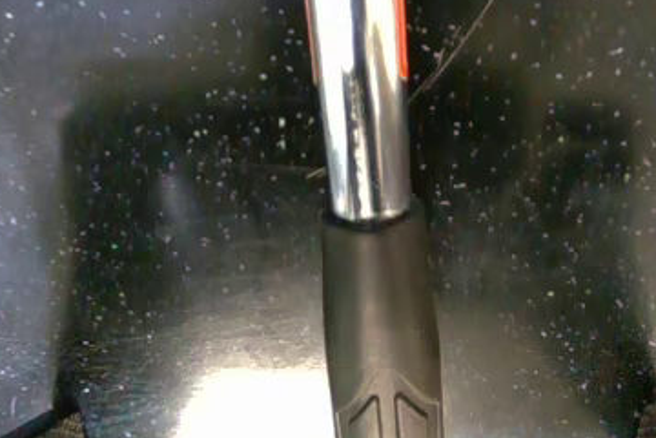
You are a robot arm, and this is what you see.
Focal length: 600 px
Prompt: Which vertical direction in image space decreases the gripper's distance from the moulded black handle at [383, 378]? Return JSON.
Response: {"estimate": "up"}

Prompt: camera frame: the location of the moulded black handle at [383, 378] relative to the polished chrome shaft at [358, 68], as left/right, up/down, forward/back distances? In cm, please. No need to be exact. Use signs: + is right and up and forward. Return JSON.
Response: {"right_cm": 0, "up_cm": -4, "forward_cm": 1}

